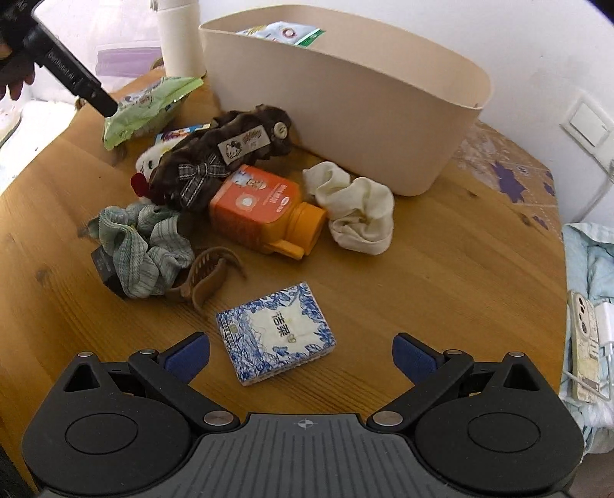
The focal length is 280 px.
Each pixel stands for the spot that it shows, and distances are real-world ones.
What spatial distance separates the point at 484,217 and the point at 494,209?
0.094 ft

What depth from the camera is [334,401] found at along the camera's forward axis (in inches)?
6.88

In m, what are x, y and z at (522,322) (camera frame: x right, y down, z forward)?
(0.208, 0.045, 0.214)

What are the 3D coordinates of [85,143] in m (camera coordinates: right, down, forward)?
(-0.303, -0.184, 0.292)

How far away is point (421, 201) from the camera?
0.858 ft

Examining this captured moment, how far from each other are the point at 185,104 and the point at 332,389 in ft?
1.268

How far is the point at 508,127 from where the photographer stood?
0.353 metres

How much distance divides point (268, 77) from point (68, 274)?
260 mm

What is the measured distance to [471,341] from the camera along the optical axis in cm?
20.2

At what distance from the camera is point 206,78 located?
1.148 ft

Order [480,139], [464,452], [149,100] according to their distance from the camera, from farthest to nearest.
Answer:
[480,139]
[149,100]
[464,452]

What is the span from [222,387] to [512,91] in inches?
21.37

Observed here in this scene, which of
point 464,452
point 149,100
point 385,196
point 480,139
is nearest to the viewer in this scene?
point 464,452

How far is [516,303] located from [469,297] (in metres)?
0.062

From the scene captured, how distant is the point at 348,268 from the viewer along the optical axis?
0.220m

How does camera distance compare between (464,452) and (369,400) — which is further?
(369,400)

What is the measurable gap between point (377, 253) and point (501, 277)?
0.136 m

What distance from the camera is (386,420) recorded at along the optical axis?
2.30 inches

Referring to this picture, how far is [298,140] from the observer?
275mm

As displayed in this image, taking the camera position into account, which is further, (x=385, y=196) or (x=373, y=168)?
(x=373, y=168)

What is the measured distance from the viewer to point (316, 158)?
0.907 feet

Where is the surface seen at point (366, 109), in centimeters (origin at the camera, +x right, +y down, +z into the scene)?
(5.1, -13.2, 20.1)

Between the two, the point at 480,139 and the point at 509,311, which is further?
the point at 480,139
